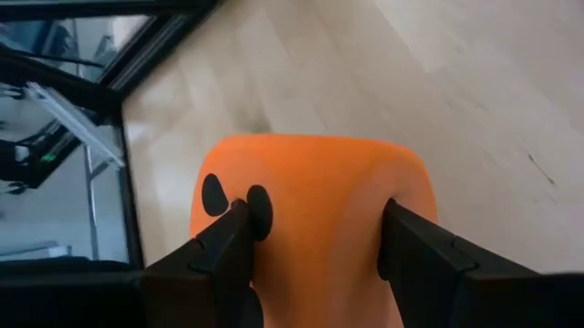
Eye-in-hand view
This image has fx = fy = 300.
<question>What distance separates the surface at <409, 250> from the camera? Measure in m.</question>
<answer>The surface at <409, 250> lies at roughly 0.080 m from the camera.</answer>
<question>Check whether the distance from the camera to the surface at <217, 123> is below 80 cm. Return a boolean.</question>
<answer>True</answer>
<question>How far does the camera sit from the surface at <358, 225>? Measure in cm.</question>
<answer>In camera coordinates, the surface at <358, 225> has a depth of 8.6 cm.</answer>
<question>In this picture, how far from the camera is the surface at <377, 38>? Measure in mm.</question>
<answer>Looking through the camera, the surface at <377, 38> is about 258 mm away.</answer>
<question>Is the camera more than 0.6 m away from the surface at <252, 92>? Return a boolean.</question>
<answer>False</answer>
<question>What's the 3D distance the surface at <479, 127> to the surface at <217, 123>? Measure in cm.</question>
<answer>The Euclidean distance from the surface at <479, 127> to the surface at <217, 123> measures 25.9 cm.</answer>
